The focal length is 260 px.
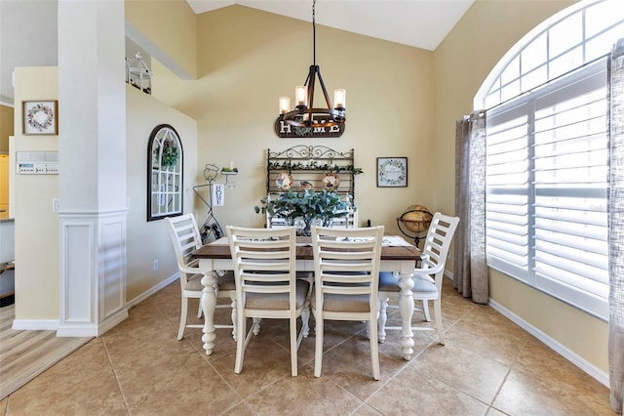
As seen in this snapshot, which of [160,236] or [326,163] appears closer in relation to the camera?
[160,236]

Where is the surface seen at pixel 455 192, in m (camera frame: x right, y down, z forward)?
(1.89, -0.20, 3.38)

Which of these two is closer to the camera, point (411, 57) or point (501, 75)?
point (501, 75)

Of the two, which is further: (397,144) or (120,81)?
(397,144)

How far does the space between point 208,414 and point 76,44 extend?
3.17m

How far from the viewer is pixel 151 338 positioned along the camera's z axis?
229cm

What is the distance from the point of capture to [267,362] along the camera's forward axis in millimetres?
1955

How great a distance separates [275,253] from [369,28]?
4184 millimetres

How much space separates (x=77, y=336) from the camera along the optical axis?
2.29 m

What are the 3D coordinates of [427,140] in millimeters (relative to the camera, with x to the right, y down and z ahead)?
(1946, -1141, 4320)

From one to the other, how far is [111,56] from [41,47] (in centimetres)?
197

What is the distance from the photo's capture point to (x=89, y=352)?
81.9 inches

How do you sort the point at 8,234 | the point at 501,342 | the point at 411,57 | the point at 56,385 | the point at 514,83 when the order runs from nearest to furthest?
the point at 56,385 < the point at 501,342 < the point at 514,83 < the point at 8,234 < the point at 411,57

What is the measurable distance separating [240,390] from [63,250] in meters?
2.05

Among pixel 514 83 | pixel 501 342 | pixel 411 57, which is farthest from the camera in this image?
pixel 411 57

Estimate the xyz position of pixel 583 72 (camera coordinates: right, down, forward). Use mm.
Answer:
(1993, -991, 1883)

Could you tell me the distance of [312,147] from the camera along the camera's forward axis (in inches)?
173

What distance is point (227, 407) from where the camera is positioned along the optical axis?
5.05 ft

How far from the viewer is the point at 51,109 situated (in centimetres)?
241

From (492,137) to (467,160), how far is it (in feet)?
1.15

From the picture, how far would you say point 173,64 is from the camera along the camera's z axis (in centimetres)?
400

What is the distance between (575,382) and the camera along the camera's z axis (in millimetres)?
1743

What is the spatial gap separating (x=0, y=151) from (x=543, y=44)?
8.07 m
